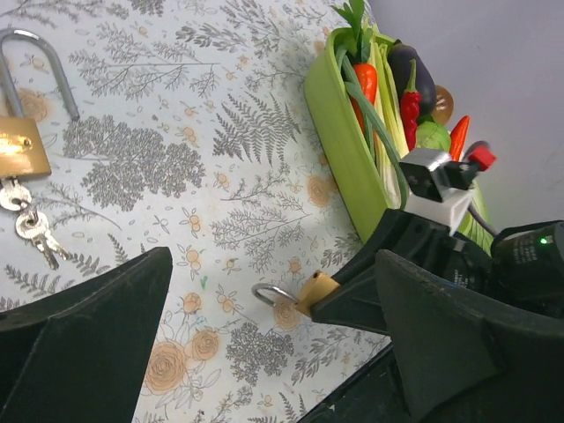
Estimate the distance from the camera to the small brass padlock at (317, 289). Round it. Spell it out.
twenty-eight centimetres
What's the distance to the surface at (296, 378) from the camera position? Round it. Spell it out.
thirty-seven centimetres
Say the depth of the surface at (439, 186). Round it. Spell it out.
twenty-eight centimetres
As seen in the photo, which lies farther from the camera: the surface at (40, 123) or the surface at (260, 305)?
the surface at (260, 305)
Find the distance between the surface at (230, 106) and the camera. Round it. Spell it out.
forty-one centimetres
